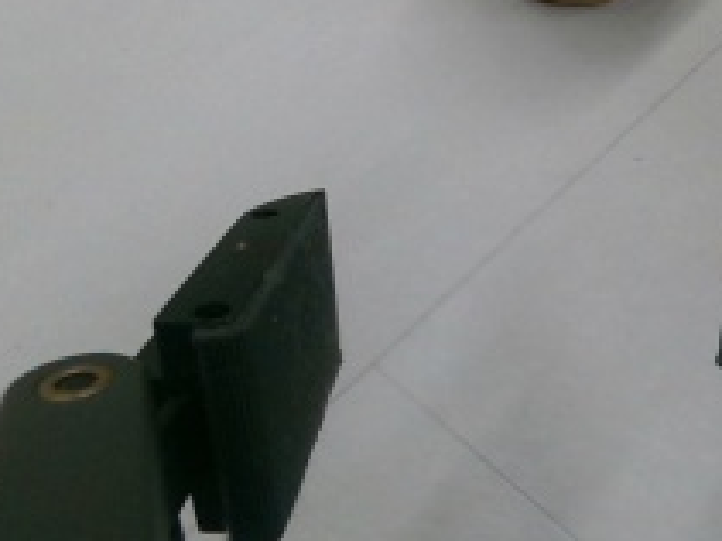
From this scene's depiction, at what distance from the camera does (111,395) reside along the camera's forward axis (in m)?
0.079

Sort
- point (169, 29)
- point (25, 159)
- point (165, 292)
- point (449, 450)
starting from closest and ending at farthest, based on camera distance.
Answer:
point (449, 450)
point (165, 292)
point (25, 159)
point (169, 29)

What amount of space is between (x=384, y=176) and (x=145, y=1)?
10.7 centimetres

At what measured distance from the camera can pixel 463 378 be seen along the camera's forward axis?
167mm

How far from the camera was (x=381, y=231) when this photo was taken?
0.194 meters

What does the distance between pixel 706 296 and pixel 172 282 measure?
0.131 m

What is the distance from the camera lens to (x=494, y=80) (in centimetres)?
22.1

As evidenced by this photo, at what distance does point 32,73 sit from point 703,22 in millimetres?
204

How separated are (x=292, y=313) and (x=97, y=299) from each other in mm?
110

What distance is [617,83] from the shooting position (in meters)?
0.215

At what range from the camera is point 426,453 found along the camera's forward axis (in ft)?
0.520

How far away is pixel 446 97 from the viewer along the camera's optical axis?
0.718 feet

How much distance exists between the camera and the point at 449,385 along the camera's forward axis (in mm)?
167

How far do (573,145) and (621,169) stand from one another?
0.015 metres

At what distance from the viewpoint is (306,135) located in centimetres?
21.6

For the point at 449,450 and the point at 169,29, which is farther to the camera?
the point at 169,29

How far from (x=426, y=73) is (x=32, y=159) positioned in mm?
111

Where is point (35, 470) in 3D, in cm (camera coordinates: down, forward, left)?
(1.8, 7.0, 2.8)

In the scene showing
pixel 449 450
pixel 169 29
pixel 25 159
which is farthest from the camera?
pixel 169 29

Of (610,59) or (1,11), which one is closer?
(610,59)

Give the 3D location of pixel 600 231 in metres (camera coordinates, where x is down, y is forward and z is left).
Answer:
(-0.010, 0.187, -0.062)

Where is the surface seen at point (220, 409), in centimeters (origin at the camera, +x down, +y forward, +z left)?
(1.5, 8.3, 1.5)

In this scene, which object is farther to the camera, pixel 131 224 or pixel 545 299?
pixel 131 224
